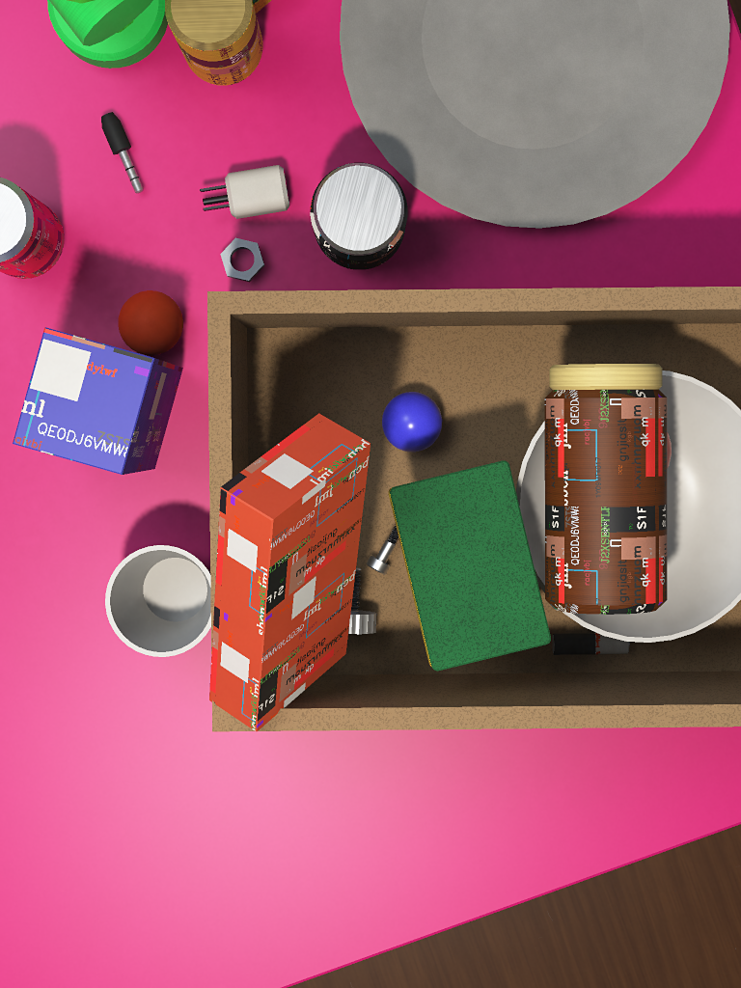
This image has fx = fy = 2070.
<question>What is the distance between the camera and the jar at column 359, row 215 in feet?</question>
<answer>4.2 feet</answer>
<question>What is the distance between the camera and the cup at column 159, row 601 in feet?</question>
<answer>4.6 feet</answer>
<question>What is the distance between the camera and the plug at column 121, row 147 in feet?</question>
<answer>4.5 feet</answer>
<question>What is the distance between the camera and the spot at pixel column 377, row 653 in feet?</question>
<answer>4.6 feet</answer>
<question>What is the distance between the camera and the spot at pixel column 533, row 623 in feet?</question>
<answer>4.1 feet</answer>
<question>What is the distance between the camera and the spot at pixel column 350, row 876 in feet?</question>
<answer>4.6 feet</answer>
